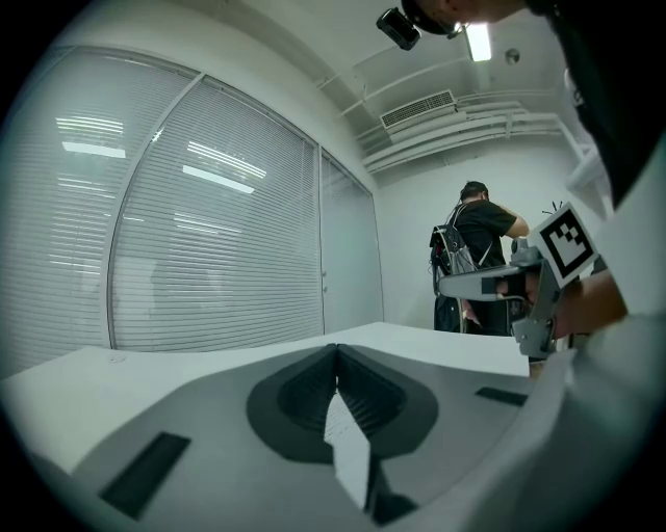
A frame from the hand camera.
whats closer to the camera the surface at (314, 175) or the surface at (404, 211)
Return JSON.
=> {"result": "surface at (314, 175)"}
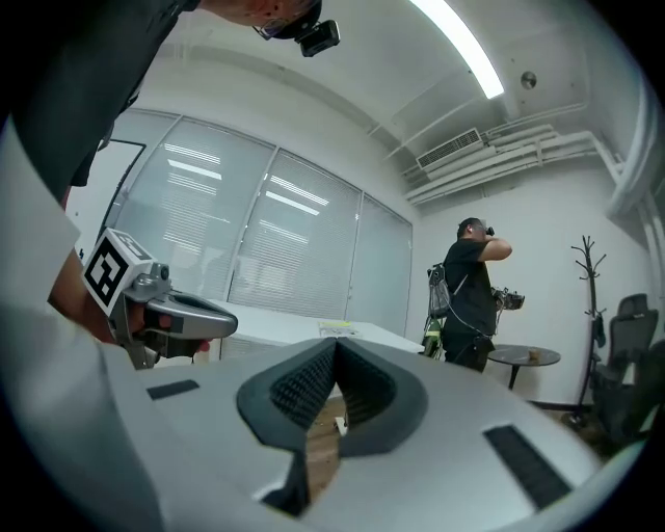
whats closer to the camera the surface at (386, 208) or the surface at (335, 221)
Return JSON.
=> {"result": "surface at (335, 221)"}
